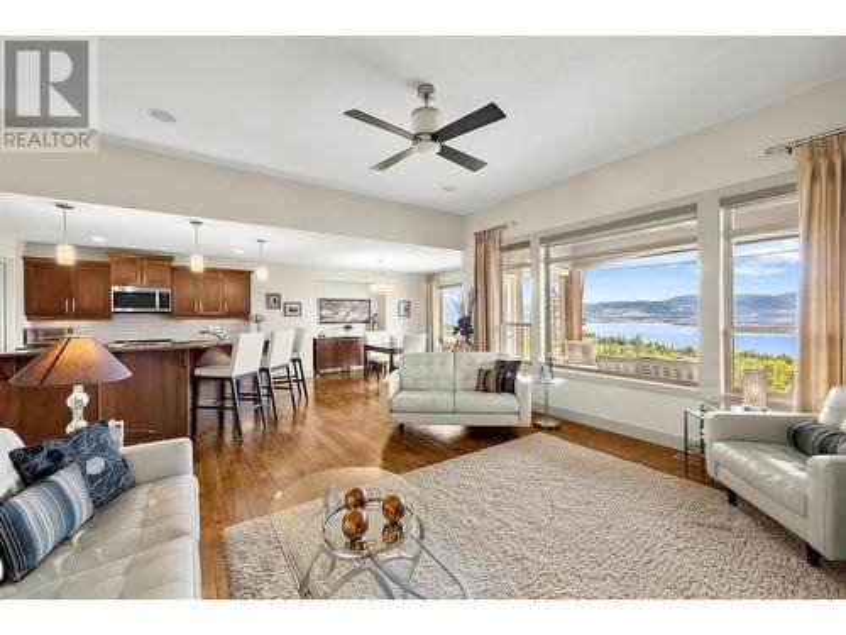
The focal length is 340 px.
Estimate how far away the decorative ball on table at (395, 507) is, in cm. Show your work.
Edge pixels: (394, 493), (394, 525)
Real size ≈ 12.9 cm
Size in pixels = 525 − 493 = 32 px
Distance from the camera = focal length × real size ÷ size in pixels = 340 × 12.9 ÷ 32 = 137.1 cm
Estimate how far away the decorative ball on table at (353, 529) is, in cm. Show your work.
Edge pixels: (355, 508), (355, 550)
Real size ≈ 16.4 cm
Size in pixels = 550 − 508 = 42 px
Distance from the camera = focal length × real size ÷ size in pixels = 340 × 16.4 ÷ 42 = 132.8 cm
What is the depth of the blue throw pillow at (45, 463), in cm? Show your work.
Edge pixels: (15, 470), (66, 445)
Real size ≈ 23.1 cm
Size in pixels = √((66 − 15)² + (470 − 445)²) = 57 px
Distance from the camera = focal length × real size ÷ size in pixels = 340 × 23.1 ÷ 57 = 137.8 cm
